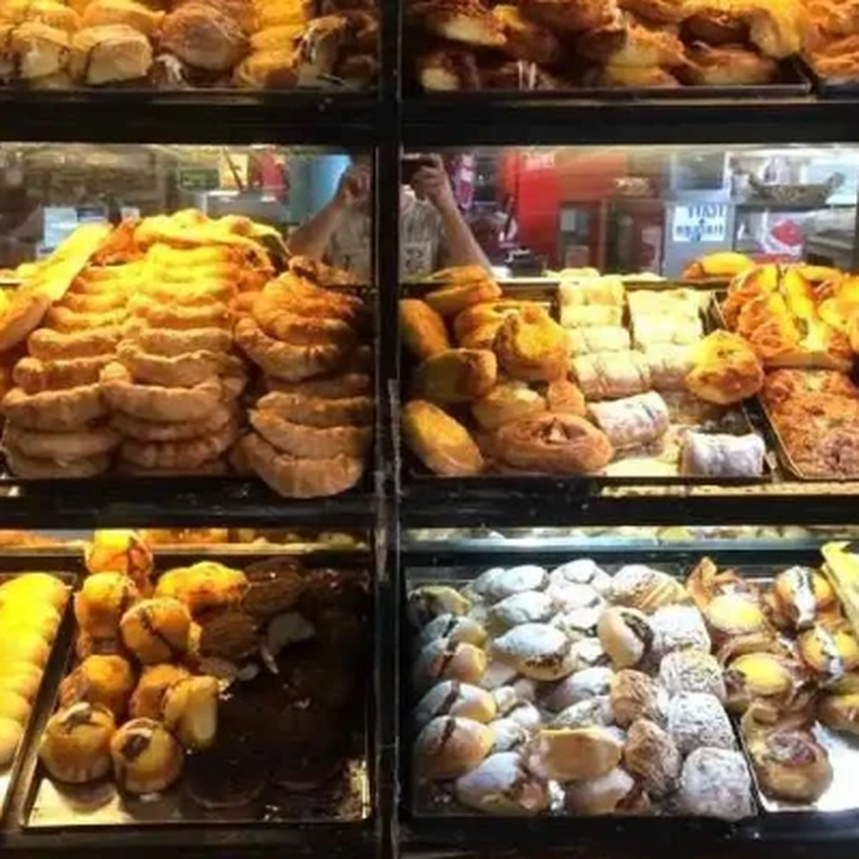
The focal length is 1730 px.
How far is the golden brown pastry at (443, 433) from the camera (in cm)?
251.0
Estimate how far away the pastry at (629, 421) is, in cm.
263.9
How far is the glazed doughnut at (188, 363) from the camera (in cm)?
251.2
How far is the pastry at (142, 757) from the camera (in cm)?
266.4
